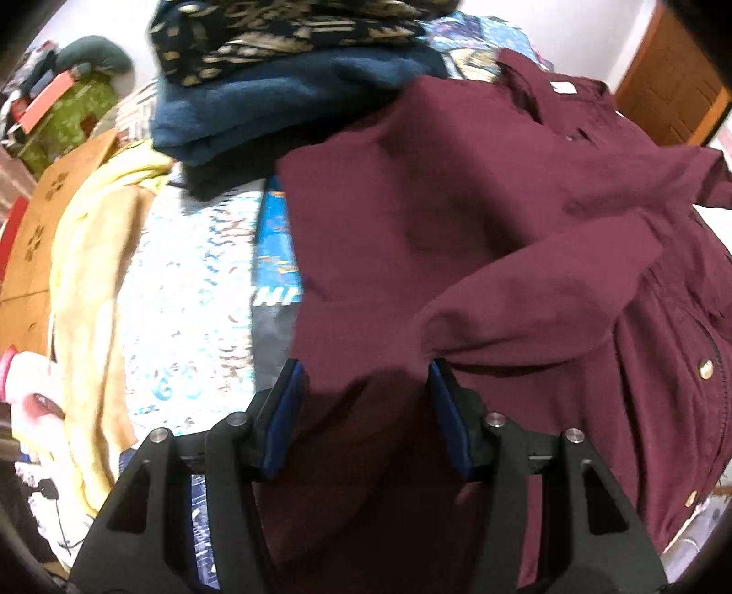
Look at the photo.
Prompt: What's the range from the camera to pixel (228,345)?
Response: 6.9 in.

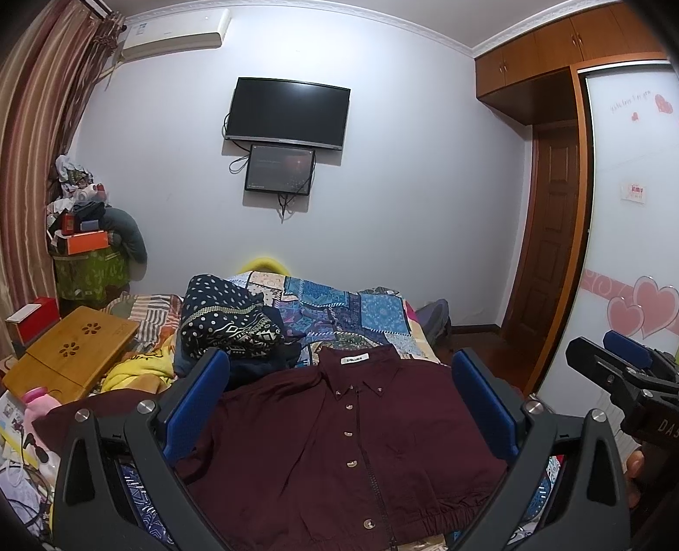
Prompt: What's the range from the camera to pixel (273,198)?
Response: 62.4 in.

